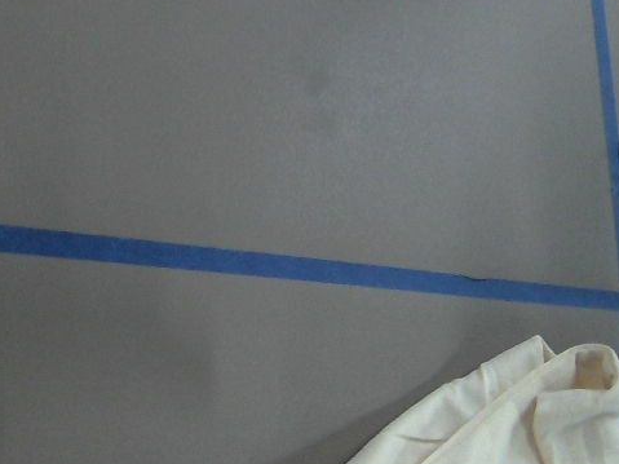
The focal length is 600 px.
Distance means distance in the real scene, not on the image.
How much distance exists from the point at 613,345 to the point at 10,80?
11.53 inches

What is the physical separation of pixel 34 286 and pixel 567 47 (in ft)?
0.968

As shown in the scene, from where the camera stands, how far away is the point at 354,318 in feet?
0.816

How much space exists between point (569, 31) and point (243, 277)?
0.773 ft

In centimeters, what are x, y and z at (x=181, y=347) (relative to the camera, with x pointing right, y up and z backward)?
(-4.7, -4.3, -22.0)

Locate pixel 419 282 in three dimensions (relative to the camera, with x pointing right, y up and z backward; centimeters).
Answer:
(4.8, -2.2, -26.5)

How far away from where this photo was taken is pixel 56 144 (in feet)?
0.720

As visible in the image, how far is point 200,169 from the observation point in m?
0.239

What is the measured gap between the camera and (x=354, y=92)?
0.275 m

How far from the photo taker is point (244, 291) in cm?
23.4

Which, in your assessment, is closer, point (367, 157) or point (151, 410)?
point (151, 410)

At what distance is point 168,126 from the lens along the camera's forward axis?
9.36 inches

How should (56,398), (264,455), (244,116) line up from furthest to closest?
(244,116), (264,455), (56,398)

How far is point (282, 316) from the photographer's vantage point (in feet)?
0.778

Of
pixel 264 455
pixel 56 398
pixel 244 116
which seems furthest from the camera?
pixel 244 116

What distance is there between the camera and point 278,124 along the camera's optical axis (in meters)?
0.256

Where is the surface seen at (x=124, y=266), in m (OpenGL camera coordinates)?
(-0.068, -0.013, -0.219)

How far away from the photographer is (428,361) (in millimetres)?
257

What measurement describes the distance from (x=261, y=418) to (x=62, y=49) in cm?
15.9

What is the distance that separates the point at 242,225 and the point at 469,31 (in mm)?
162

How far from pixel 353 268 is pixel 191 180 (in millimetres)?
76

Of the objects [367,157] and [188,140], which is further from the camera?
[367,157]

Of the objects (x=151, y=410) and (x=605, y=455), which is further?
(x=605, y=455)
